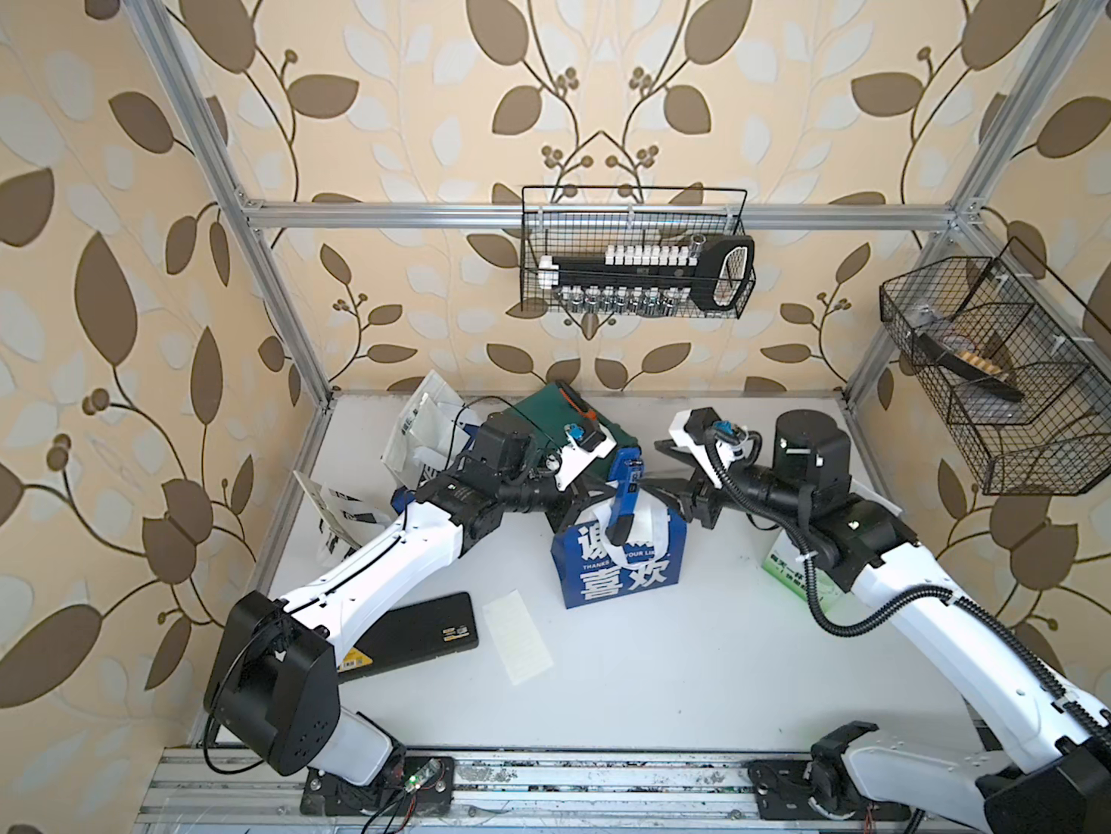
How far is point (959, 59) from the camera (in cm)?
77.5
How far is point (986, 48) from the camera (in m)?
0.77
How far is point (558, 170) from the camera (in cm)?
89.3
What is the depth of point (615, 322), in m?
1.12
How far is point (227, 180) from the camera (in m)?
0.88
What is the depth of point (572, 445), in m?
0.68
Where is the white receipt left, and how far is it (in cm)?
(524, 652), 88.1 cm
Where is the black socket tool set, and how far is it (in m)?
(707, 274), 0.853 m
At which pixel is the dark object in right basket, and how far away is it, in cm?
(952, 363), 75.2 cm
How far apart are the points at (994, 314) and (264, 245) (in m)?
1.19
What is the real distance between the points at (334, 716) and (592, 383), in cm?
90.4
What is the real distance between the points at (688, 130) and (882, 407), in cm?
72.2
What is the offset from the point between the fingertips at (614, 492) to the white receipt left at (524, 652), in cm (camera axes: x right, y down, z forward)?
-13.0, 26.1, 10.9
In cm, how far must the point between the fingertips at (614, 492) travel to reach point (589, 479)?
5.7
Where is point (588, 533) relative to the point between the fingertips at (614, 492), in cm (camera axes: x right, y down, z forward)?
-3.3, 6.6, 6.0
